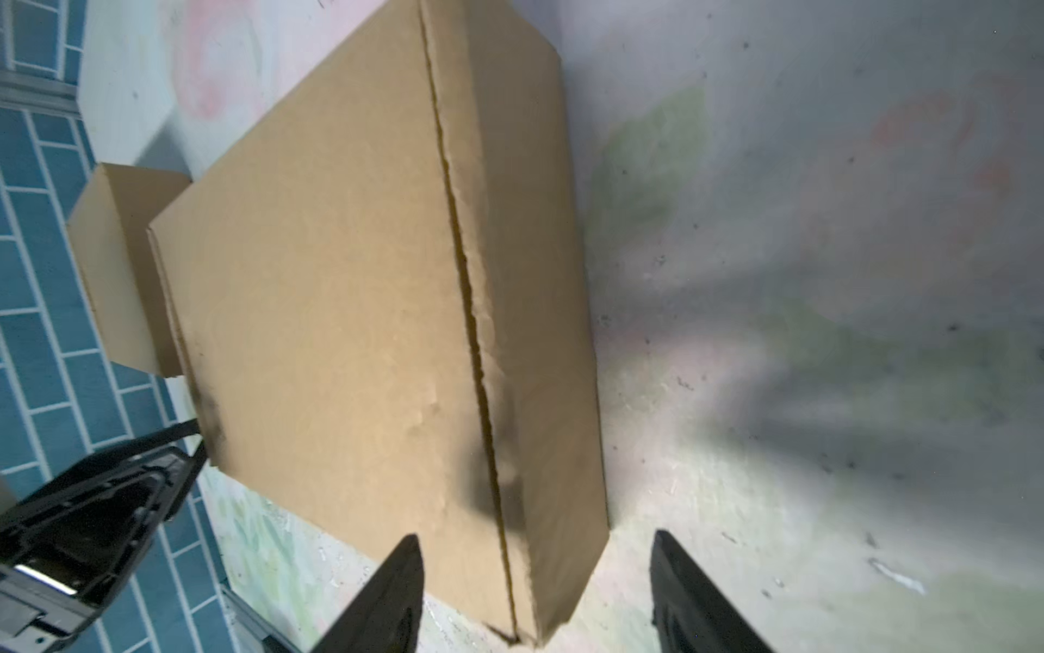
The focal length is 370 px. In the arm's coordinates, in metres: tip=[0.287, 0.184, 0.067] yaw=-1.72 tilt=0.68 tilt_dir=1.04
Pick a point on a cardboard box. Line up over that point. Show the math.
Cardboard box: pixel (125, 198)
Spot straight below the gripper: (553, 524)
Error right in the image ≈ -0.388 m
Error up in the image ≈ 0.106 m
Image right, in the arm's axes = (cos(yaw), sin(yaw)) = (cos(-1.72), sin(-1.72)) = (-0.149, -0.989)
Image up, in the arm's axes = (-sin(yaw), cos(yaw)) = (0.989, -0.149)
Move = error right * image right + error up * image up = -0.388 * (-0.149, -0.989) + 0.106 * (0.989, -0.149) = (0.163, 0.368) m
Target = tip + move = (0.287, 0.184) + (0.163, 0.368) = (0.450, 0.552) m
Length of the move = sqrt(0.163^2 + 0.368^2) = 0.402 m
Lined up to begin with (within 0.02 m)? 0.402 >= 0.02, so no
